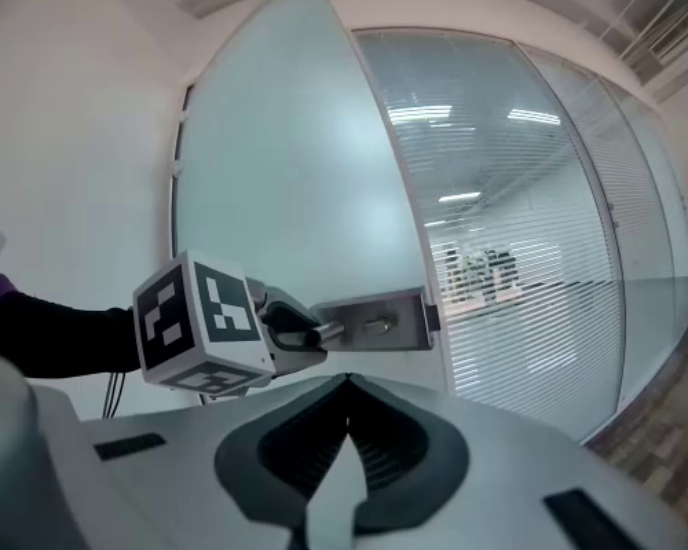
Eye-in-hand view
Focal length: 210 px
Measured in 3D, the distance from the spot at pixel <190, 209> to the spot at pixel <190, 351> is 88.2 cm.
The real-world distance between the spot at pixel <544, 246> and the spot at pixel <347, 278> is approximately 76.3 cm.
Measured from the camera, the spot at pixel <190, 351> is 8.8 cm away.
